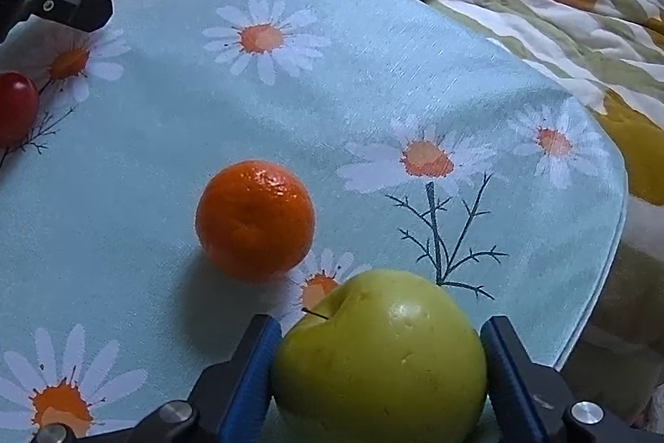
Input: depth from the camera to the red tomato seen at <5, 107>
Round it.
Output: about 12 centimetres
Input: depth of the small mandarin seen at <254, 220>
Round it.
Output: about 12 centimetres
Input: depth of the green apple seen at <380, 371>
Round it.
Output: about 9 centimetres
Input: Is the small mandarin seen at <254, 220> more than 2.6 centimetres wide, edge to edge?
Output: yes
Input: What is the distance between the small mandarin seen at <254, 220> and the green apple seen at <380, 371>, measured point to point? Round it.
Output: about 6 centimetres
